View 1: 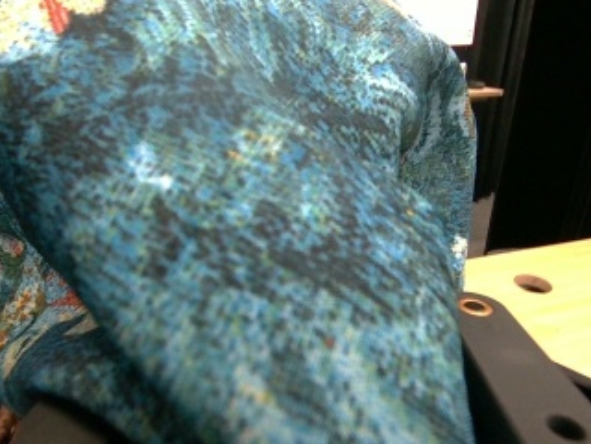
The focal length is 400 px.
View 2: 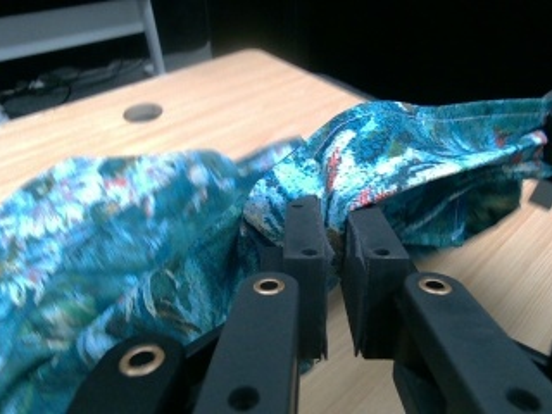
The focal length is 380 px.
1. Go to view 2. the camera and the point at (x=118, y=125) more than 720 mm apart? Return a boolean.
false
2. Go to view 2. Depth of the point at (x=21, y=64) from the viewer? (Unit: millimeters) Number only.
1808
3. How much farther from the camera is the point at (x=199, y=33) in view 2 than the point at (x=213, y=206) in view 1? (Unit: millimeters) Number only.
2114
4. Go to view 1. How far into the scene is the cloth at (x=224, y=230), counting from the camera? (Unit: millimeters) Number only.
60
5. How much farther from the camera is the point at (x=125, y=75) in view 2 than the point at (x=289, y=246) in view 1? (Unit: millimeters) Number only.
1933
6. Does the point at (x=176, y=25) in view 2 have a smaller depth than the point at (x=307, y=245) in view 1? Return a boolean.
false
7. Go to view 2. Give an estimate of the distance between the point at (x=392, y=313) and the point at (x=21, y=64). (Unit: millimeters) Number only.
2230
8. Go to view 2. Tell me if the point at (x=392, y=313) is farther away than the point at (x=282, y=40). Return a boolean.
false
